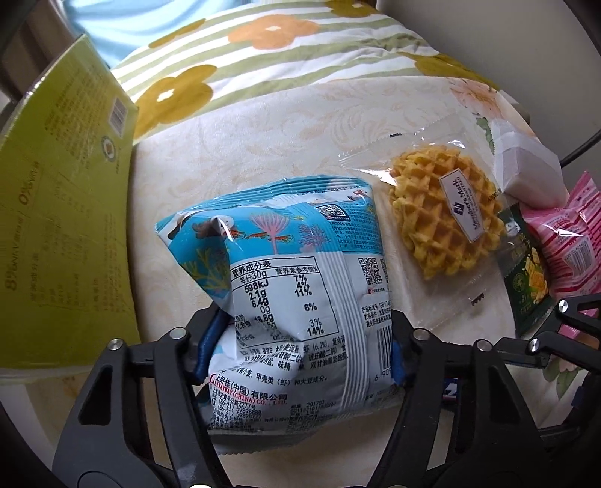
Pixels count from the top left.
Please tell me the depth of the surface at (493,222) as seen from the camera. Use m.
0.115
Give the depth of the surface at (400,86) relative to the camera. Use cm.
19.0
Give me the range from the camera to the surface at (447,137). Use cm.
16.9
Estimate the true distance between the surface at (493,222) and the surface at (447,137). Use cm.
9.8
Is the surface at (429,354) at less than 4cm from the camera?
No
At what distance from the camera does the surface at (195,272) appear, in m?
0.086
